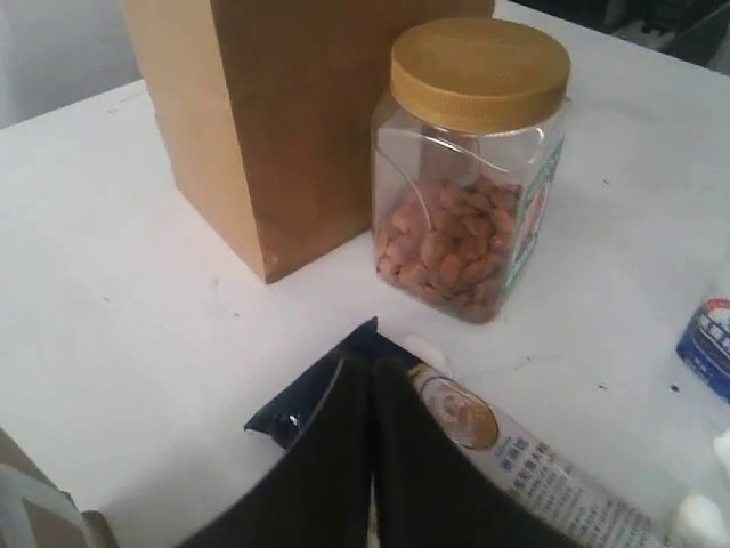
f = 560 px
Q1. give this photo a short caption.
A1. a gripper reaches over a white table with a jar of almonds, a brown box and a long packet.

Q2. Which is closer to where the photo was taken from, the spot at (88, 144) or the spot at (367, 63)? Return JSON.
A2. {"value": "spot at (367, 63)"}

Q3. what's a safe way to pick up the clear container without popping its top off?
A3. grip it around the body

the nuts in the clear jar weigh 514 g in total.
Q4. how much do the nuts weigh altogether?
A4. 514 g

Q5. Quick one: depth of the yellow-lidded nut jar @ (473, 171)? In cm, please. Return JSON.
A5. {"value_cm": 28.9}

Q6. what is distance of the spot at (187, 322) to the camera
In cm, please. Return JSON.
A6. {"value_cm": 35.8}

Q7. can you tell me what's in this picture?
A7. a dark gripper is over a white table holding a gold-lidded jar of nuts, a tall brown box or bag, a long packet with a dark end, and part of a blue and white container at the right edge.

